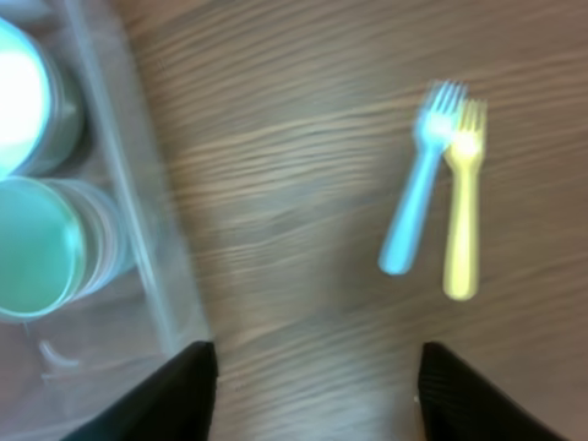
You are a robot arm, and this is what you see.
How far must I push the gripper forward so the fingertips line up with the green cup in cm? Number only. 12
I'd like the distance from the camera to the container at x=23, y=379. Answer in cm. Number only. 36
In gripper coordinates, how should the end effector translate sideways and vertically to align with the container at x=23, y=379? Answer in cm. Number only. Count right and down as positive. [-26, 21]
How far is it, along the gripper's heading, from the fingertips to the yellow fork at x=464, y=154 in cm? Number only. 25
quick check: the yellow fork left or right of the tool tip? right
